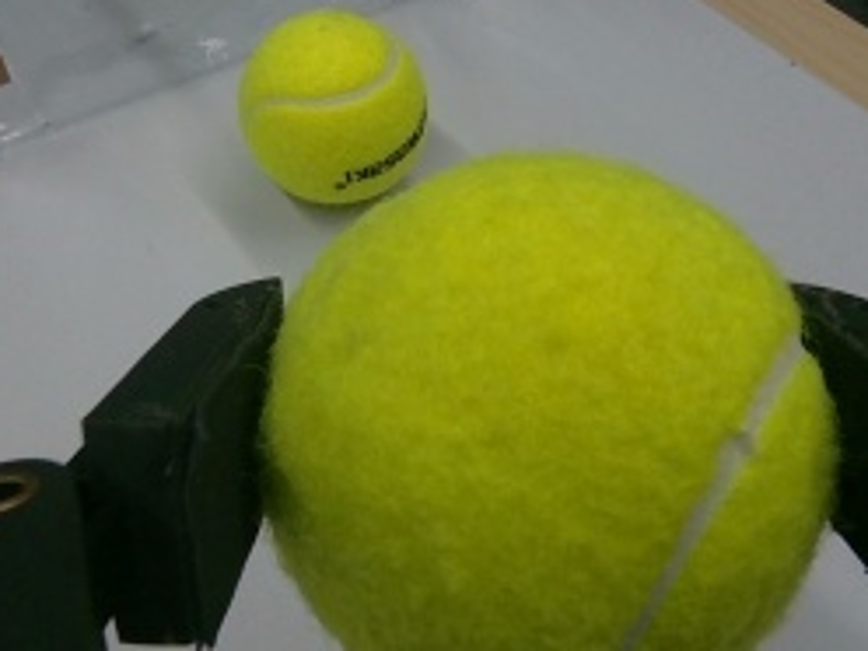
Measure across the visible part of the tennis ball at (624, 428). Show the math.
Physical size ≈ 5.9 cm
Opposite edges: (264, 428), (831, 428)
Size in the image = 831 − 264 = 567 px
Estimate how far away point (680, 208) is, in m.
0.08
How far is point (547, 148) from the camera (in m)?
0.32
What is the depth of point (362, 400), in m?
0.07
